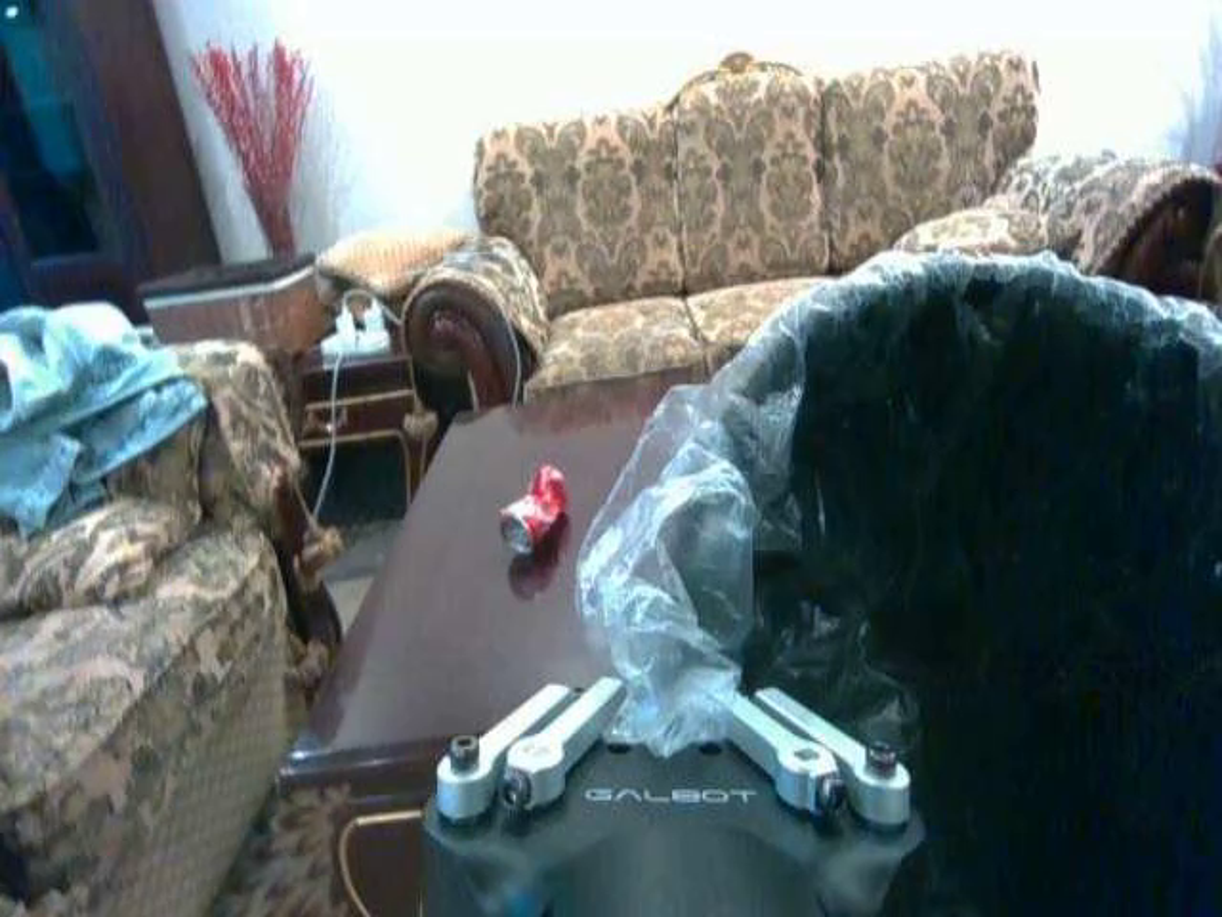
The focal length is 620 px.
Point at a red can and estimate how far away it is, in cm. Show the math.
Pixel: (531, 514)
Edge pixels: (506, 543), (564, 479)
Apparent size = √((564 − 506)² + (543 − 479)²) = 86 px
True size ≈ 11.8 cm
Depth = focal length × true size / apparent size = 620 × 11.8 / 86 = 85.1 cm
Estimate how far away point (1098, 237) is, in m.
1.668
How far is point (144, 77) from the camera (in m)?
2.175
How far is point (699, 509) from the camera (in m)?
0.149
